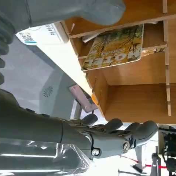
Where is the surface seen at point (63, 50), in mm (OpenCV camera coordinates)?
(-49, -77, 331)

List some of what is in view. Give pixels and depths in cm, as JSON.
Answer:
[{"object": "yellow-green card printed HOTEL", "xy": [115, 47], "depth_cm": 14.6}]

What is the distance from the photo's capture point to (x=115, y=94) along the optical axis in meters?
0.25

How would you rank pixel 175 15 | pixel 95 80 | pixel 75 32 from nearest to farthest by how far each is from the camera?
pixel 175 15
pixel 75 32
pixel 95 80

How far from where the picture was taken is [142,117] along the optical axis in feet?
0.71

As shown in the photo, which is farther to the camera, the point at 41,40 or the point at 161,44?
the point at 41,40

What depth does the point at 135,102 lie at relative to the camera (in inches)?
9.14

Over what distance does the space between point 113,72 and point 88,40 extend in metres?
0.07

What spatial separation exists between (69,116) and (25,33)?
0.99 meters

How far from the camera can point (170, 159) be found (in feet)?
5.02

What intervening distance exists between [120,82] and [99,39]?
100mm

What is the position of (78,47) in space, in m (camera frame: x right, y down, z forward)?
(-0.010, -0.047, 0.185)

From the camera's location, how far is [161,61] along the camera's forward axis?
0.662 feet

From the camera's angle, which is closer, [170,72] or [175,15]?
[175,15]

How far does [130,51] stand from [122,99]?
0.12 meters

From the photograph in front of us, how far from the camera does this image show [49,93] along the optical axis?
121.0 cm

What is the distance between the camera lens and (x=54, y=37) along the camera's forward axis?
0.841ft

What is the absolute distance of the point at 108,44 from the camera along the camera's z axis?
156 mm
